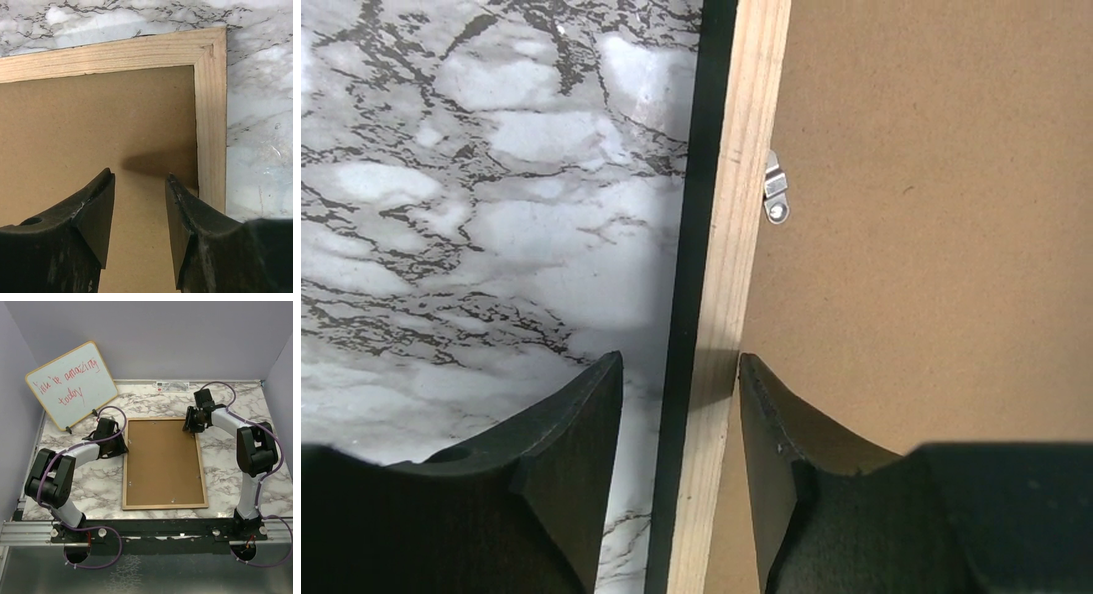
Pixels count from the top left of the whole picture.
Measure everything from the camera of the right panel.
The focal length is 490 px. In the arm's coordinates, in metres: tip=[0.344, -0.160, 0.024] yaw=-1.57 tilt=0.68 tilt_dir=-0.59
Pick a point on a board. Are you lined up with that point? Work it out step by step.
Board: pixel (919, 249)
Where the gripper would land if lowered straight down: (678, 364)
Gap right in the image ≈ 0.097 m
Gap up in the image ≈ 0.027 m
Image right, in the arm's axes = (cos(yaw), sin(yaw)) = (cos(-1.57), sin(-1.57)) = (0.001, -1.000)
Image up, in the arm's axes = (-sin(yaw), cos(yaw)) = (1.000, 0.001)
Move = gap right × image right + gap up × image up = 0.097 × (0.001, -1.000) + 0.027 × (1.000, 0.001) = (0.027, -0.097) m
Goal = tip + move = (0.344, -0.160) + (0.027, -0.097) = (0.371, -0.257) m
Length of the move = √(0.027² + (-0.097)²) = 0.101 m
Lined up (within 0.02 m)? 0.101 ≥ 0.02, so no
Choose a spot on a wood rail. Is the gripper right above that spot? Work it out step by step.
Wood rail: pixel (739, 185)
Where the gripper would land if lowered straight down: (678, 364)
Gap right in the image ≈ 0.016 m
Gap up in the image ≈ 0.053 m
Image right, in the arm's axes = (cos(yaw), sin(yaw)) = (cos(-1.57), sin(-1.57)) = (0.001, -1.000)
Image up, in the arm's axes = (-sin(yaw), cos(yaw)) = (1.000, 0.001)
Move = gap right × image right + gap up × image up = 0.016 × (0.001, -1.000) + 0.053 × (1.000, 0.001) = (0.053, -0.016) m
Goal = tip + move = (0.344, -0.160) + (0.053, -0.016) = (0.397, -0.176) m
Length of the move = √(0.053² + (-0.016)²) = 0.055 m
Lined up (within 0.02 m)? 0.055 ≥ 0.02, so no
